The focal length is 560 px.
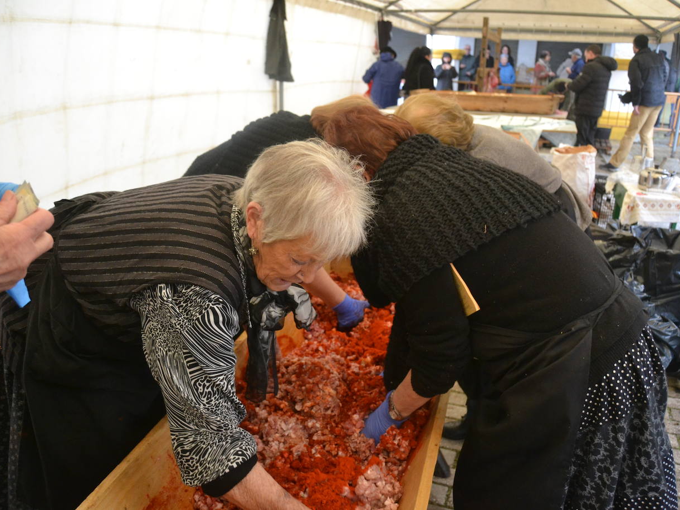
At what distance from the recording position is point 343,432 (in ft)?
6.03

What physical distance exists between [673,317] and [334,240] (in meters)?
3.26

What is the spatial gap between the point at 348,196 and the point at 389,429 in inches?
34.8

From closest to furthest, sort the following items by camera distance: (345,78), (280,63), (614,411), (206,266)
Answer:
(206,266), (614,411), (280,63), (345,78)

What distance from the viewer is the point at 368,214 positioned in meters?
1.43

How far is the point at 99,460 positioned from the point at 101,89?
284cm

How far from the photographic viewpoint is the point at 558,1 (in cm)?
1109

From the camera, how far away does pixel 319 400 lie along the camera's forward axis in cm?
192

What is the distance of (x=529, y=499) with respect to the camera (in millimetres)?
1465

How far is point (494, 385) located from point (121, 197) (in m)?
1.16

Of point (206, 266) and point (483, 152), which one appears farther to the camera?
point (483, 152)

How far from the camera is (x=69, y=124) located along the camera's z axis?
11.2 ft

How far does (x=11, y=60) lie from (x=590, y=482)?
3160mm

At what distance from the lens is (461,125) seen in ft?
7.07

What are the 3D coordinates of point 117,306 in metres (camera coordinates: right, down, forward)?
(-0.53, 0.12, 1.34)

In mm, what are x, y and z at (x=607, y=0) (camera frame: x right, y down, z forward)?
(5211, -4954, 10678)

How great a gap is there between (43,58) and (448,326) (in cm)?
284

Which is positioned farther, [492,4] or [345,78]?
[492,4]

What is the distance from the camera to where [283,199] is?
124 centimetres

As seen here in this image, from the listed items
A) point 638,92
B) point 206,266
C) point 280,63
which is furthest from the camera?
point 638,92

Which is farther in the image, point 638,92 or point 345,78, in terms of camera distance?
point 345,78

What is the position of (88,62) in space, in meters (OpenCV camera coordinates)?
(-1.58, -1.21, 3.55)

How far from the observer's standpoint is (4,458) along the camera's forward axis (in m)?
1.67
